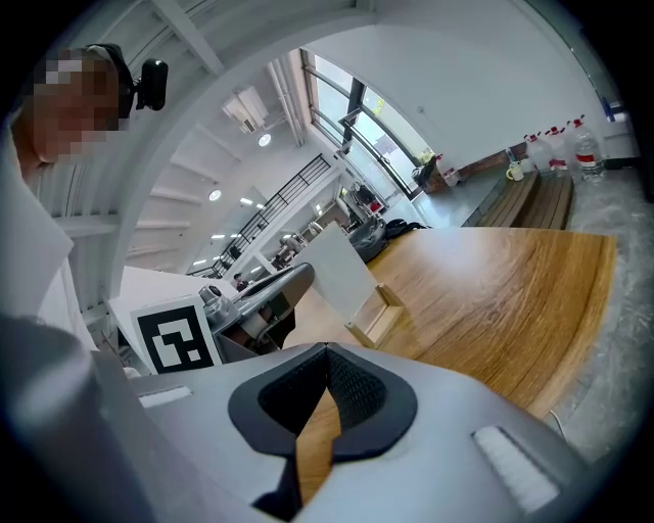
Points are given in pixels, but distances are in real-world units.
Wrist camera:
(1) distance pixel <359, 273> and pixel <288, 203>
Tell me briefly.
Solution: Pixel <359, 273> and pixel <288, 203> sit about 6.60 metres from each other.
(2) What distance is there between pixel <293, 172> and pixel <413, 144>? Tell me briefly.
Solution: distance from pixel <293, 172> to pixel <413, 144> is roughly 5.04 metres
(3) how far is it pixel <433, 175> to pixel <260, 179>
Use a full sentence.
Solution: In the real scene, pixel <433, 175> and pixel <260, 179> are separated by 6.03 metres, point to point.
